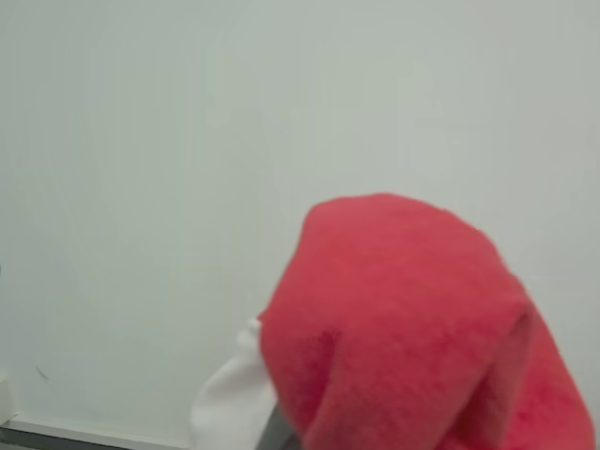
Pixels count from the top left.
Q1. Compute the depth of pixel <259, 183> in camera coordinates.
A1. 68.4 cm, roughly.

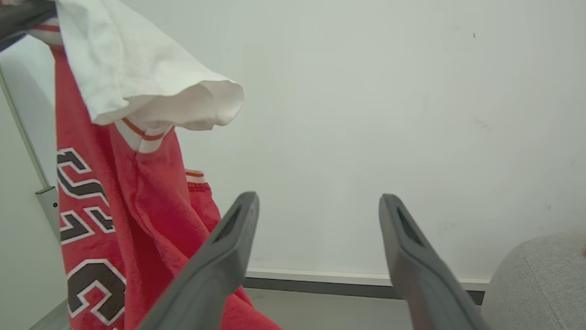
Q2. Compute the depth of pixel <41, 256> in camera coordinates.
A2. 81.0 cm, roughly.

